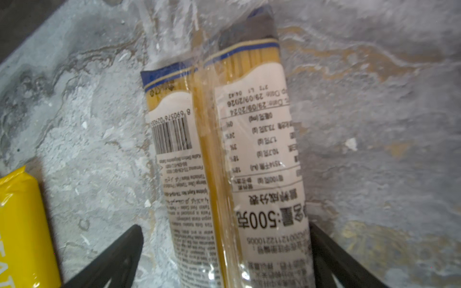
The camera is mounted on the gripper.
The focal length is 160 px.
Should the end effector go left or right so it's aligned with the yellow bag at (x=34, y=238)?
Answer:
Left
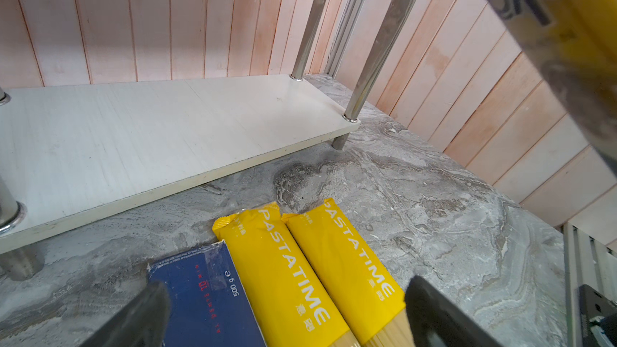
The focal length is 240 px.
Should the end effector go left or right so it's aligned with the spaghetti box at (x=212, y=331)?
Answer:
Left
